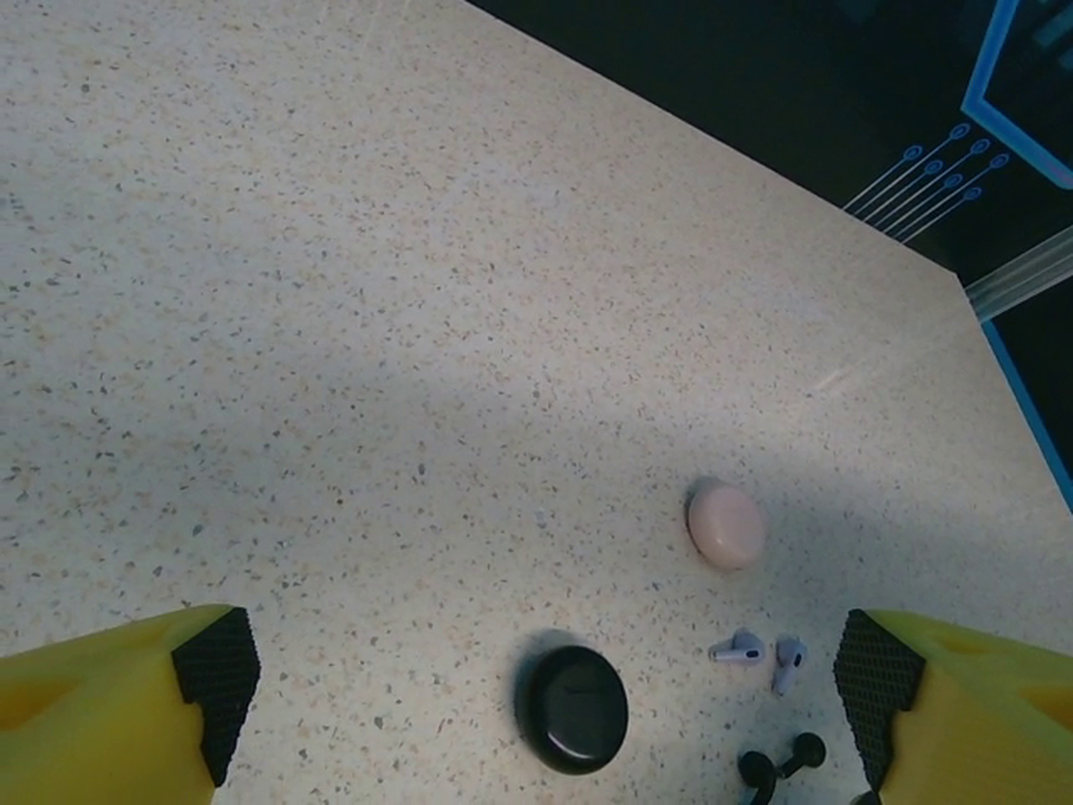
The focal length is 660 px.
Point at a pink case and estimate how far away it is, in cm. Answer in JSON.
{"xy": [726, 524], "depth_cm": 35.8}
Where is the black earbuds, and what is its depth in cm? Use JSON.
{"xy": [810, 750], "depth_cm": 32.9}
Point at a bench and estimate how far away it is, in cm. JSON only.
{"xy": [336, 336], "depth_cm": 30.7}
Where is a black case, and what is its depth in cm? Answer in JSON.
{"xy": [574, 708], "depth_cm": 26.1}
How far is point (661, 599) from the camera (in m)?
0.335
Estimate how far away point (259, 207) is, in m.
0.318
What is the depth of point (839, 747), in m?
0.351
